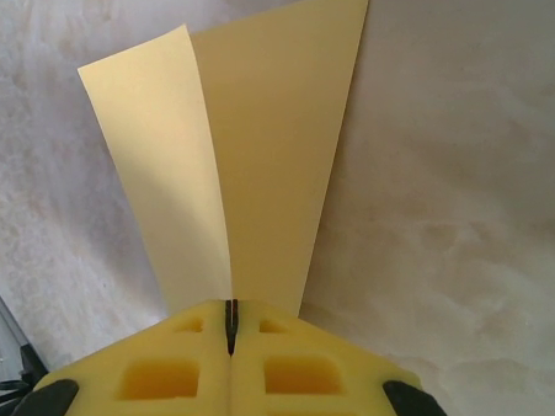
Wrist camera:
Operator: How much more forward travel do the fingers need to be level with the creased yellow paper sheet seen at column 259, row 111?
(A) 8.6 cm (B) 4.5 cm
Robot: B
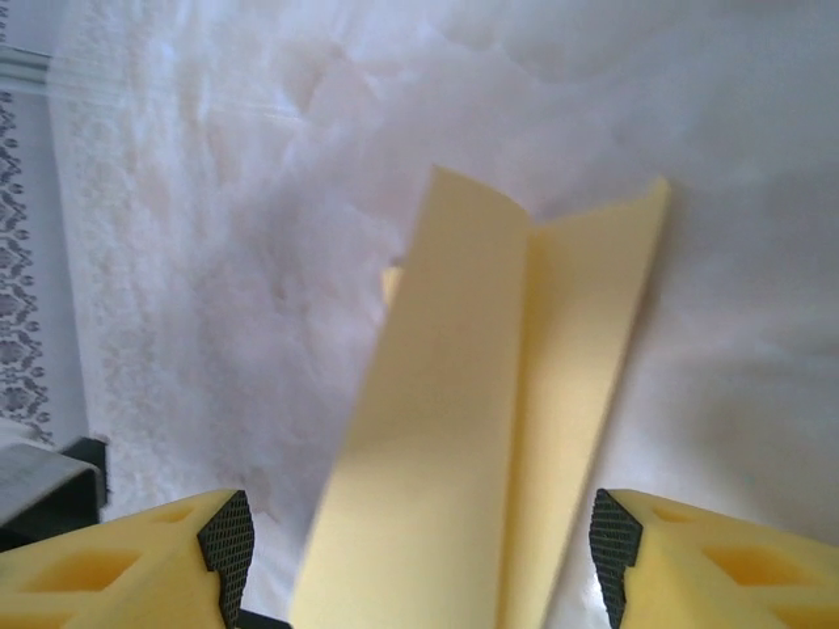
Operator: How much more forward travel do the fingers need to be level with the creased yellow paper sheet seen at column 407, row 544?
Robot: 1.0 cm
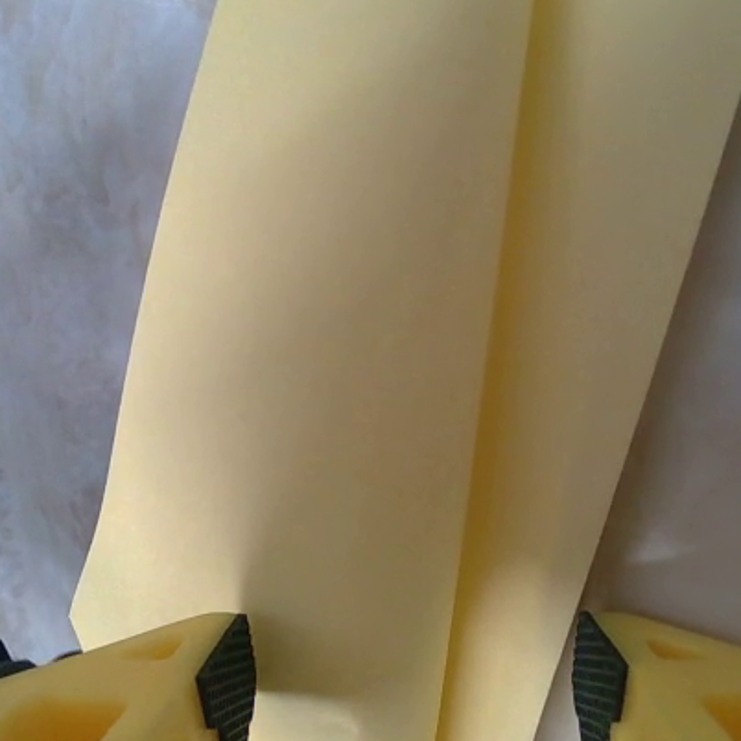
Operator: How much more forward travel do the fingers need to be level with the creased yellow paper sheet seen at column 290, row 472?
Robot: 2.8 cm
